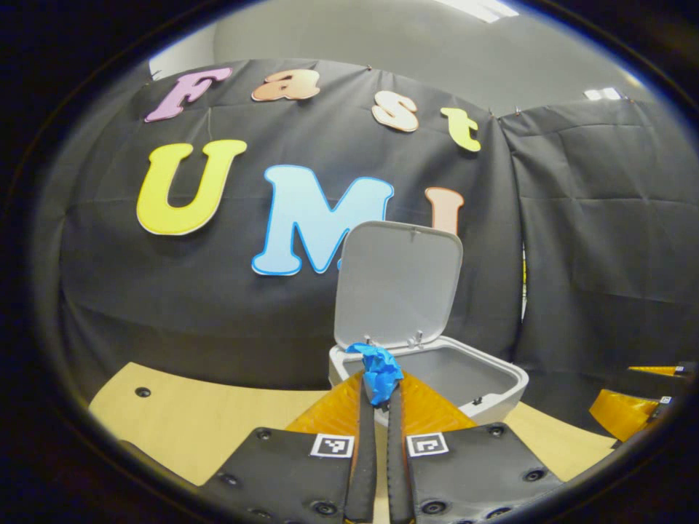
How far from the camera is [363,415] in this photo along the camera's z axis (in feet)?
0.269

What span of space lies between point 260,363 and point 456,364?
1.716 ft

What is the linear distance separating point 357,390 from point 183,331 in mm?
641

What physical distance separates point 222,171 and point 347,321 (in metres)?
0.601

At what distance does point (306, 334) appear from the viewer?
2.060 ft

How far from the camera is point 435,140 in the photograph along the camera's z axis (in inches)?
32.60

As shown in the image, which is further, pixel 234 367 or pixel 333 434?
pixel 234 367

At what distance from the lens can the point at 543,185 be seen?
0.780 m

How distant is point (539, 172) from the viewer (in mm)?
795

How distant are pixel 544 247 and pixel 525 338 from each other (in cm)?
47.8

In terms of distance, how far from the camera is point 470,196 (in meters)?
0.882

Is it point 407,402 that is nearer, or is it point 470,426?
point 470,426

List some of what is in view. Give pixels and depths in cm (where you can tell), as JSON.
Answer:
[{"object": "grey desktop bin", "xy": [488, 380], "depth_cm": 27.5}, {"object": "blue crumpled paper", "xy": [378, 370], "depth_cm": 11.7}, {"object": "wooden table", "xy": [197, 422]}]

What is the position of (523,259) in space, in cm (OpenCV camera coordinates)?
(81.9, -1.8, 87.8)

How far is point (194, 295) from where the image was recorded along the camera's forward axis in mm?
526

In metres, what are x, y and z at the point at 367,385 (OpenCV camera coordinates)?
(0.008, 0.076, 0.110)

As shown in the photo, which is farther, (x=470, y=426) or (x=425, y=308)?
(x=425, y=308)

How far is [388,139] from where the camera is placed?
0.759 meters
